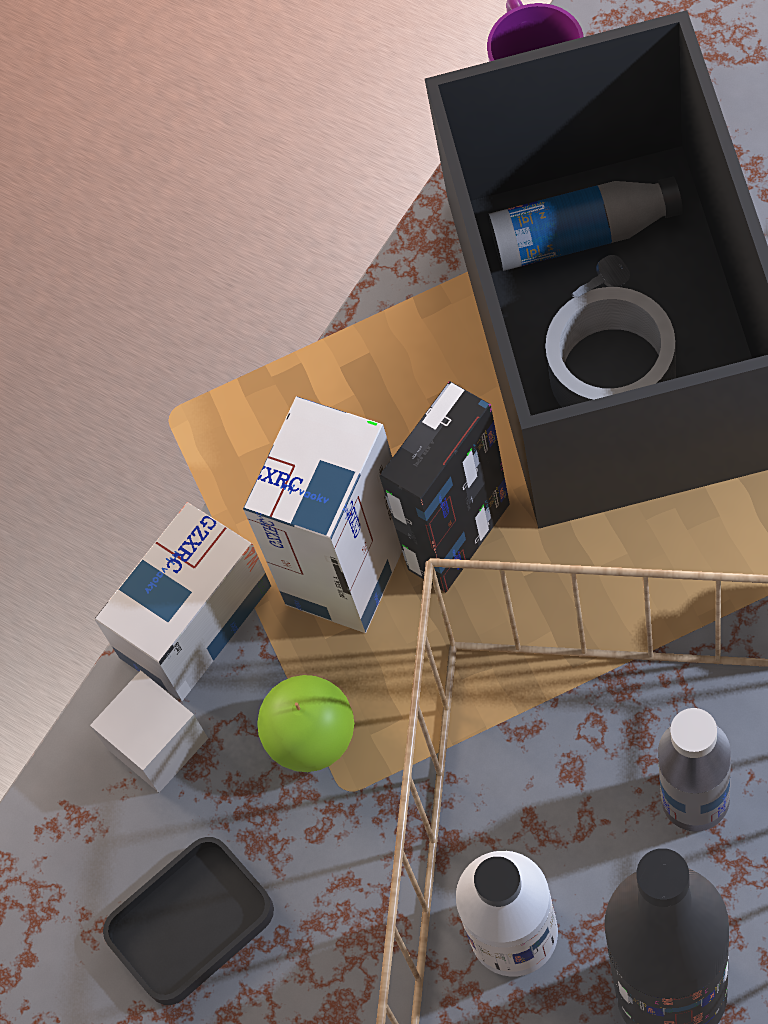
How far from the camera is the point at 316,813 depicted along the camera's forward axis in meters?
1.708

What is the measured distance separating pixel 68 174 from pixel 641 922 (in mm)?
1897

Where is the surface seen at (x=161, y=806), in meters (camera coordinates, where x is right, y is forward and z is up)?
(-0.162, 1.725, -0.214)

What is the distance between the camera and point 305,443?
163.0 cm

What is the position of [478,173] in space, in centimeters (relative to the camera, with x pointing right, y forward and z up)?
(7.4, 186.5, 26.6)

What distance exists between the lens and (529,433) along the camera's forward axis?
1632mm

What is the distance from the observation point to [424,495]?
5.296ft

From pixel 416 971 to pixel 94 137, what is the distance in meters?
1.740

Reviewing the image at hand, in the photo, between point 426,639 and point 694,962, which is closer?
point 694,962

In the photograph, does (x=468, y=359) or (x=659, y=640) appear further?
(x=468, y=359)

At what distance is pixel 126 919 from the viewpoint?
5.547ft

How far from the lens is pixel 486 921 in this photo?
1547 millimetres

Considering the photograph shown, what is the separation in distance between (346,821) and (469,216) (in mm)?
443

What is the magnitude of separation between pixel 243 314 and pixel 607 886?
144.3 centimetres

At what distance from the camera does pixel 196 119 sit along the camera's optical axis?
121.94 inches

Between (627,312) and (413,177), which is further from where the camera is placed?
(413,177)

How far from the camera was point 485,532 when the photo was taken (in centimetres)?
177.2
